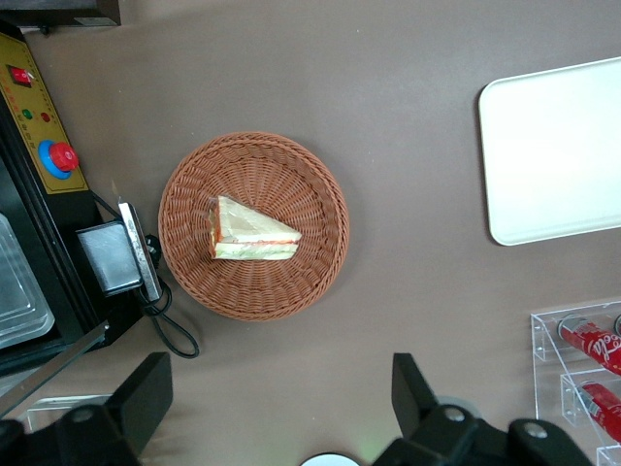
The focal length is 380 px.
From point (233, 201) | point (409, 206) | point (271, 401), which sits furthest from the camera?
point (271, 401)

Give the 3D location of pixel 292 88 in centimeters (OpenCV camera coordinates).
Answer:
(-3.2, -23.3, 58.6)

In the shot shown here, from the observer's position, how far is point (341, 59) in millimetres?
577

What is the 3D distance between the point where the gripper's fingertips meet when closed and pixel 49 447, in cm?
8.7

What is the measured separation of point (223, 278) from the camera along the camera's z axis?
0.63m

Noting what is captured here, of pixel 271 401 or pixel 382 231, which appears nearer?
pixel 382 231

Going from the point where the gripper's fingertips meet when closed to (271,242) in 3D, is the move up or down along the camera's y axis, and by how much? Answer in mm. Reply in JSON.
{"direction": "up", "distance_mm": 46}

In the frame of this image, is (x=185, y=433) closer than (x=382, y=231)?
No

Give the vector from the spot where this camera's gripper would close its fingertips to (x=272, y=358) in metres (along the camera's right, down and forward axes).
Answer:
(-0.062, 0.165, 0.513)

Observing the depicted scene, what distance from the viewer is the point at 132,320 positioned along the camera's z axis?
0.61 m

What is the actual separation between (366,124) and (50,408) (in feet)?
2.46

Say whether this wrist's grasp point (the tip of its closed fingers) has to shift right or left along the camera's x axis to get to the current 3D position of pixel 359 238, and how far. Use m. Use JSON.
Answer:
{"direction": "right", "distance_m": 0.090}

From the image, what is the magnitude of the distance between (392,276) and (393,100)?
28.7cm

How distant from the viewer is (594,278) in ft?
2.11

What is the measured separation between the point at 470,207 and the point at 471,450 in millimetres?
579

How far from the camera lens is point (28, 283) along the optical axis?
0.54 meters

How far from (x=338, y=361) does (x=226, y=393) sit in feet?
0.70

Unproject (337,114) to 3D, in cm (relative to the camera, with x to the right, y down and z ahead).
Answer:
(3.8, -19.6, 59.3)

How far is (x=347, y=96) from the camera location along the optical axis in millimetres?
588

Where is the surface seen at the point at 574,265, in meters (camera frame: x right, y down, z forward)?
(0.447, 0.047, 0.639)

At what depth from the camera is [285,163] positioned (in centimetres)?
58.7

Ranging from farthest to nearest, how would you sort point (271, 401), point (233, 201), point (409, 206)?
point (271, 401) > point (409, 206) > point (233, 201)

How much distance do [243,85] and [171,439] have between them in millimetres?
652

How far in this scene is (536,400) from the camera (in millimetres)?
689

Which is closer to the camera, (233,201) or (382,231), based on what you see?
(233,201)

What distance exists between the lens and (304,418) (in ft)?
2.30

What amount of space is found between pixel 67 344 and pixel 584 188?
2.718 feet
